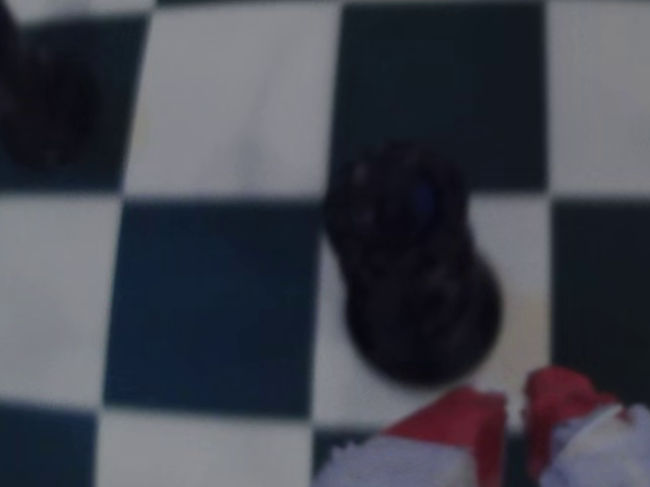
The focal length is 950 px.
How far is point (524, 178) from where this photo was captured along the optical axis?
15.3 cm

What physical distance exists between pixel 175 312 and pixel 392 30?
6.2 cm

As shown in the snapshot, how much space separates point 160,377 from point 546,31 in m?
0.089

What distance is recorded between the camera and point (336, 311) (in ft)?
0.497

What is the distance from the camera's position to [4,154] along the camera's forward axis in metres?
0.171

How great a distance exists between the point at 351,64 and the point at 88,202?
53mm

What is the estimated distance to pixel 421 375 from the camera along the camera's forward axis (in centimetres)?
14.2

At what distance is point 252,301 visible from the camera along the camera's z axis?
15.4 cm

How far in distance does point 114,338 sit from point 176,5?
2.51 inches

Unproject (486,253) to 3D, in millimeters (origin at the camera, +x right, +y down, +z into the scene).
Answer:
(26, 2, 150)

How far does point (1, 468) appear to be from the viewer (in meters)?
0.153

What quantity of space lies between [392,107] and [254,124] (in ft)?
0.080

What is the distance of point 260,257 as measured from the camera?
157mm

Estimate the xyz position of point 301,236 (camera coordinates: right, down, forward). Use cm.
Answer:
(-0.4, -0.1, 15.6)

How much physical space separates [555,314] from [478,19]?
0.179 feet

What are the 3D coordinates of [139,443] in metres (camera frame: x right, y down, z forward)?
(-0.032, 0.033, 0.151)

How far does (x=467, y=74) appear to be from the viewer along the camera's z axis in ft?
0.522

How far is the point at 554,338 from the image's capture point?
144 mm
